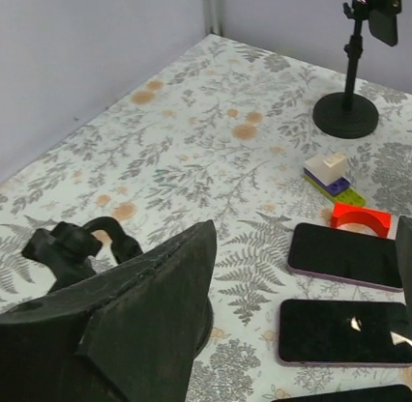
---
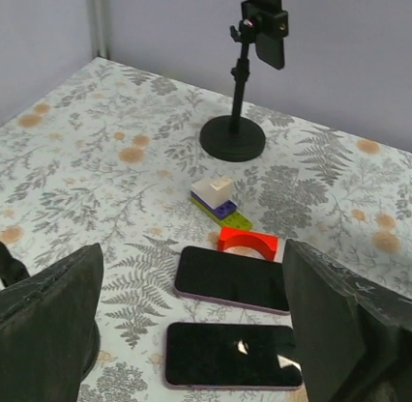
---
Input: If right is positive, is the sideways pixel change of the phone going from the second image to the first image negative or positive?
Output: positive
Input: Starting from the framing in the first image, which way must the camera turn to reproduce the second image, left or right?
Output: right
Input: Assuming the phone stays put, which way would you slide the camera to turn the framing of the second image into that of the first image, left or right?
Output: left
